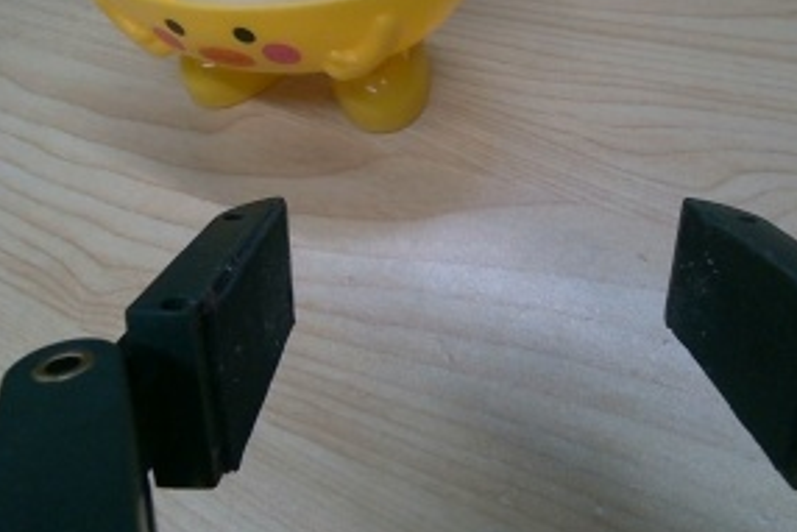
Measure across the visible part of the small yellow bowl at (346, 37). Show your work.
Physical size ≈ 9.9 cm
Edge pixels: (101, 6), (455, 6)
Apparent size = 455 - 101 = 354 px
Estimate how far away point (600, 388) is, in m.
0.142
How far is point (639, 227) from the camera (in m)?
0.163
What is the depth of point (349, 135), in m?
0.194
